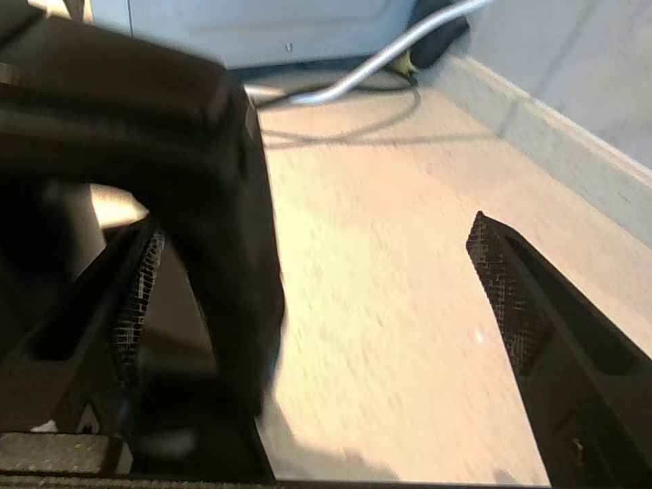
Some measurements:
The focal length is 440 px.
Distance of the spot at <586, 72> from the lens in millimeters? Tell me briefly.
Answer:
Depth: 404 mm.
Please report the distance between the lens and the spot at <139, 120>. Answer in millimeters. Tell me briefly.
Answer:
Close to 65 mm.
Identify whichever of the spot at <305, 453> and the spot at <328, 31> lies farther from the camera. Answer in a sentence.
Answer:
It would be the spot at <328, 31>.
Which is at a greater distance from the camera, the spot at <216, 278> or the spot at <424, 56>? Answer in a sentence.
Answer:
The spot at <424, 56> is more distant.
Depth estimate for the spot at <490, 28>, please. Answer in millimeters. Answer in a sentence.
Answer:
The camera is 464 mm from the spot at <490, 28>.
